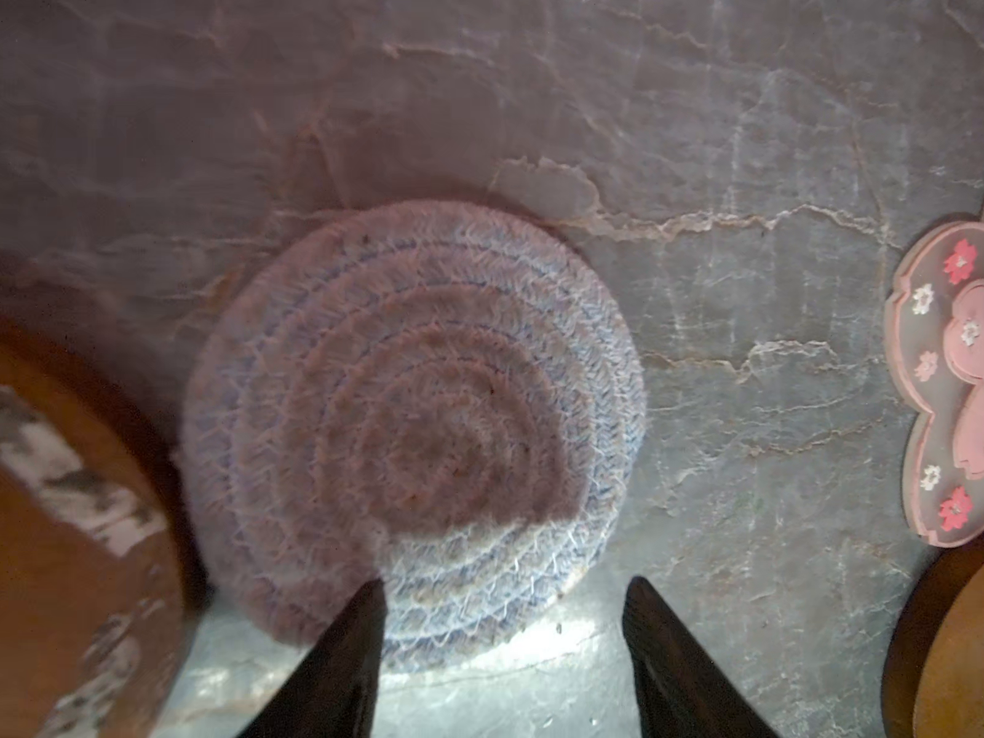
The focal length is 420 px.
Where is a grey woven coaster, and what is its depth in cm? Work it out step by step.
Pixel: (411, 422)
Opposite edges: (191, 372), (626, 489)
Size in the image = sqrt((626 - 191)**2 + (489 - 372)**2) = 450 px
True size ~ 10.6 cm
Depth = focal length * true size / size in the image = 420 * 10.6 / 450 = 9.9 cm
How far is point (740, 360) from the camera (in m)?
0.128
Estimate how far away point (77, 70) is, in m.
0.076
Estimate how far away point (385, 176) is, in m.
0.093
